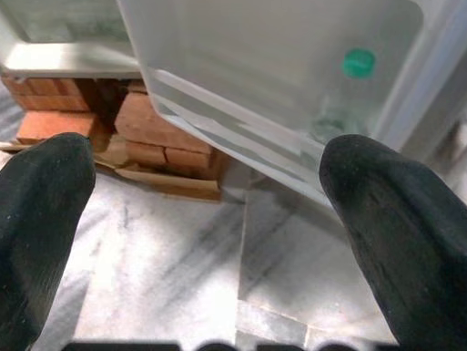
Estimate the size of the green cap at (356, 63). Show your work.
Physical size ≈ 3.1 cm
Opposite edges: (342, 63), (374, 63)
Size in pixels = 374 − 342 = 32 px
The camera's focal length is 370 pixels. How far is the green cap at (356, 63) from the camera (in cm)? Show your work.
Distance from the camera = focal length × physical size ÷ size in pixels = 370 × 3.1 ÷ 32 = 35.8 cm
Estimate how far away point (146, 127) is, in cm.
75.9
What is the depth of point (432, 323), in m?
0.062
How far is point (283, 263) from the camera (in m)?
0.743
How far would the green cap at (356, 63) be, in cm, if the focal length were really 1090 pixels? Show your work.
Distance from the camera = focal length × physical size ÷ size in pixels = 1090 × 3.1 ÷ 32 = 105.6 cm
